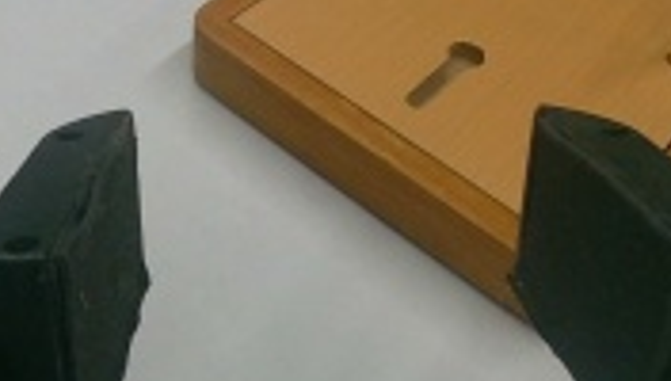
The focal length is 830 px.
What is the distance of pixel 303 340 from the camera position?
182 millimetres

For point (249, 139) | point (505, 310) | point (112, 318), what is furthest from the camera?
point (249, 139)

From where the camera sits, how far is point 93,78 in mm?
220

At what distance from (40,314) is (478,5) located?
0.178m

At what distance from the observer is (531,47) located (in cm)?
22.3

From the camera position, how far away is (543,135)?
10.6 centimetres

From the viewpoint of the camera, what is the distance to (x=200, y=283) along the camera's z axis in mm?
187

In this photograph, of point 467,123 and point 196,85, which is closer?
point 467,123

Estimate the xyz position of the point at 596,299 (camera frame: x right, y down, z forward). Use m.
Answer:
(0.029, 0.012, 0.095)

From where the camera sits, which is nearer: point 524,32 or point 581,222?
point 581,222

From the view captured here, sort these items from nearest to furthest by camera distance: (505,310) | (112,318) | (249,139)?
(112,318)
(505,310)
(249,139)

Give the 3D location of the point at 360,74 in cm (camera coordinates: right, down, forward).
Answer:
(0.6, -2.9, 20.7)

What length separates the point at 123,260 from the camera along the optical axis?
0.326 ft

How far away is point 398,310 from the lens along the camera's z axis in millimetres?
191

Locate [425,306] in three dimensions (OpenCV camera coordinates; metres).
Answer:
(0.020, 0.027, 0.193)

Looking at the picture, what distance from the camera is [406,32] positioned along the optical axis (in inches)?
8.63

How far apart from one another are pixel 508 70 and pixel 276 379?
3.93 inches

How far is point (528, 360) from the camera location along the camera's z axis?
0.189m

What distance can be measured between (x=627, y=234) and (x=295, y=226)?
12.0 cm

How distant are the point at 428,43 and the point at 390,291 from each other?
67mm

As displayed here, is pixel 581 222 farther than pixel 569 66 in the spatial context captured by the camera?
No

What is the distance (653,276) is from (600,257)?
1.0cm

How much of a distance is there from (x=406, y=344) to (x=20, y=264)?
12.2 cm
